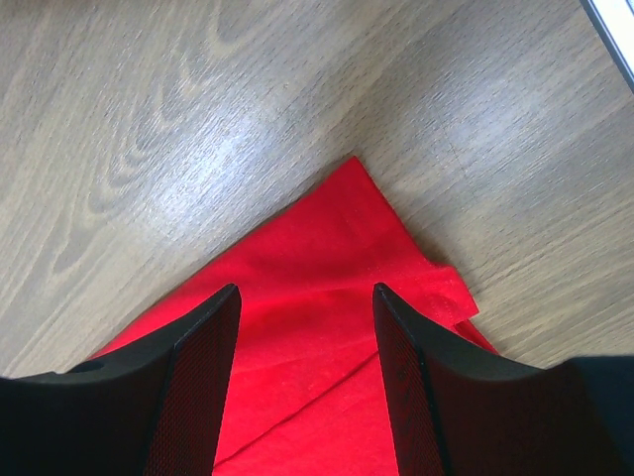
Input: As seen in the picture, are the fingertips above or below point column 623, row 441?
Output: above
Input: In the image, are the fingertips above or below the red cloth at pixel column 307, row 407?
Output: above
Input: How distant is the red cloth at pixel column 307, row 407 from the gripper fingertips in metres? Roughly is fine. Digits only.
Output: 0.15
